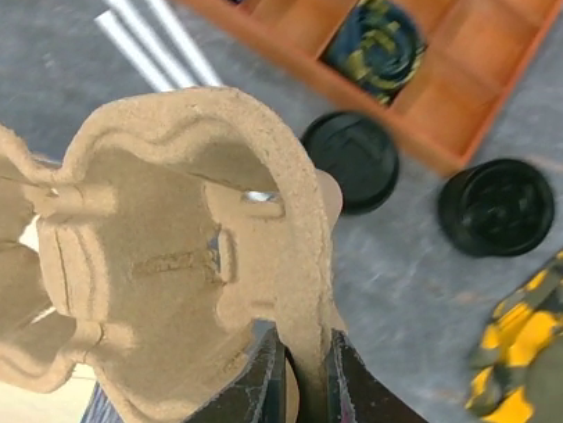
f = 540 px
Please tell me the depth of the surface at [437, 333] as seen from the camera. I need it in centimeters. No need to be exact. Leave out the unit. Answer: 53
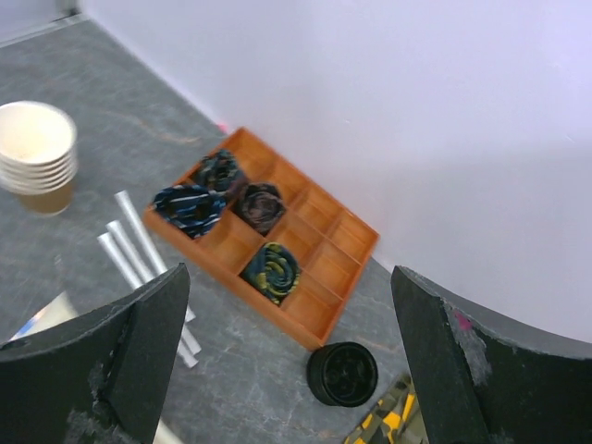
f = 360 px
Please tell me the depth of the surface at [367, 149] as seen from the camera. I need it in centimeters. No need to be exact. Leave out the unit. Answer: 61
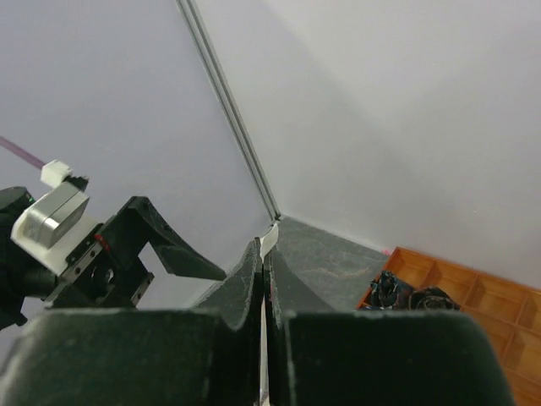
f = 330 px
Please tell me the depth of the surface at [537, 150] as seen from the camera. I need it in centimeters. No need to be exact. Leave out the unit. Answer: 47
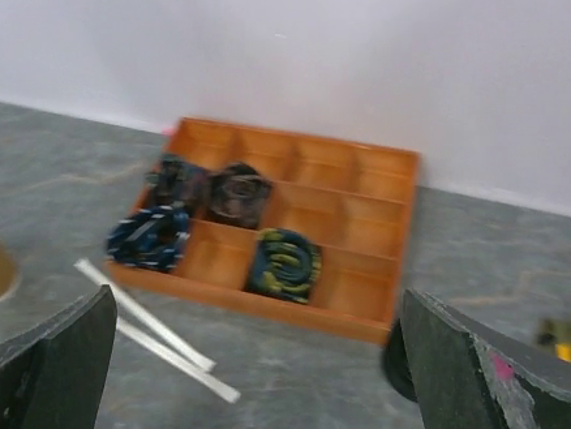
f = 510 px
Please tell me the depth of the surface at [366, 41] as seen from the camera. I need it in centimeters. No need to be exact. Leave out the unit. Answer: 59
